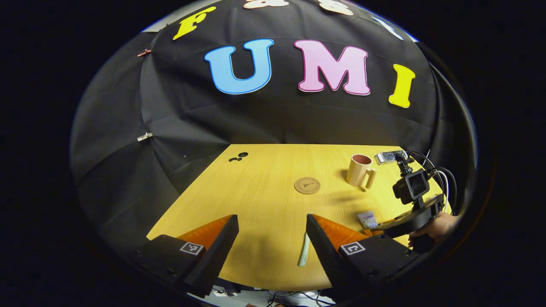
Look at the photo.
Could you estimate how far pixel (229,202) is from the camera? 15.6 inches from the camera.
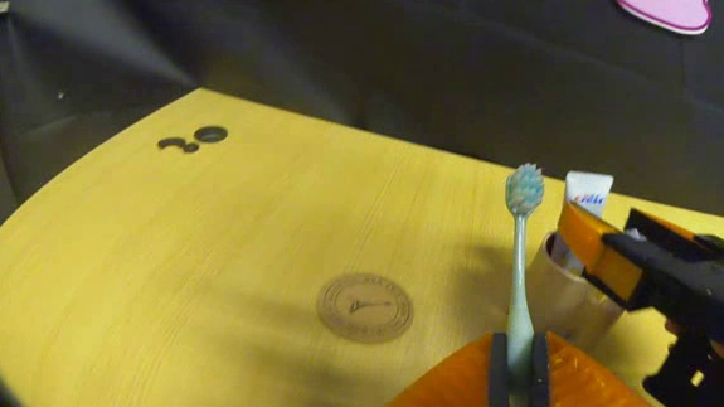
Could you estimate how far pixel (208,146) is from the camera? 22.5 inches from the camera.
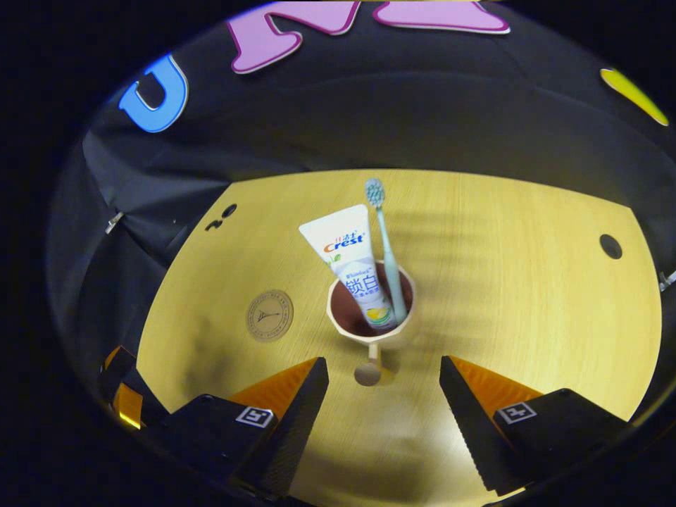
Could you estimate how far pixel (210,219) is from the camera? 24.3 inches from the camera.
